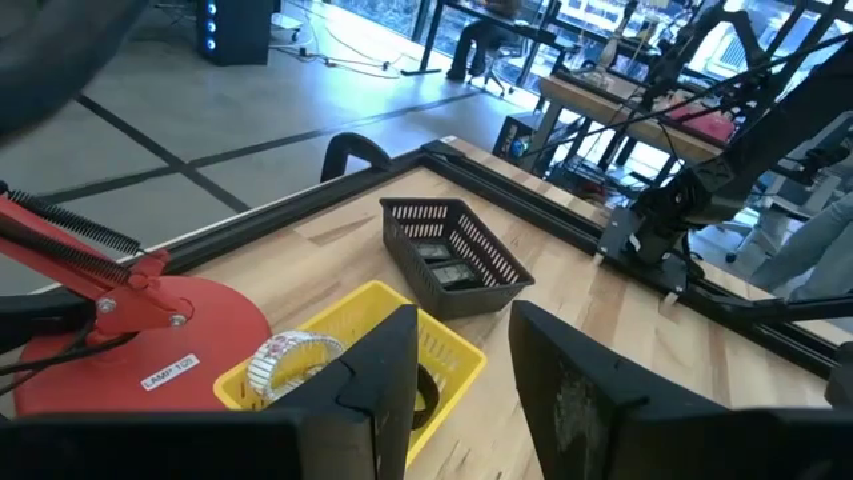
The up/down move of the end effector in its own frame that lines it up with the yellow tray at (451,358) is 5.6 in down.
